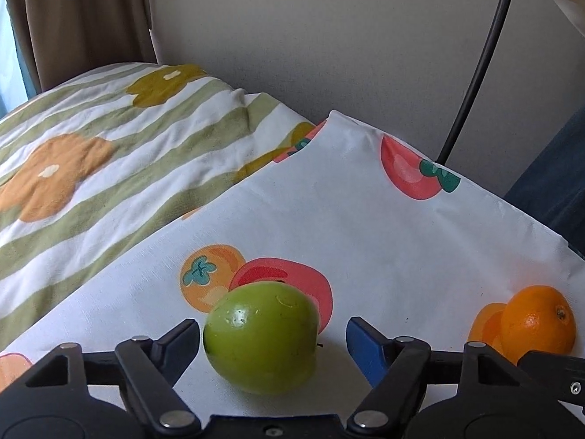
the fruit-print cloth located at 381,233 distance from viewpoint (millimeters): 225
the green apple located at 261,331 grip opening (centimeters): 4.9
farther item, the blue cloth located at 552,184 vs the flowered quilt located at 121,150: flowered quilt
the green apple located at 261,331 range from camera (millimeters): 129
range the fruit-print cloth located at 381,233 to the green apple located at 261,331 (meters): 0.134
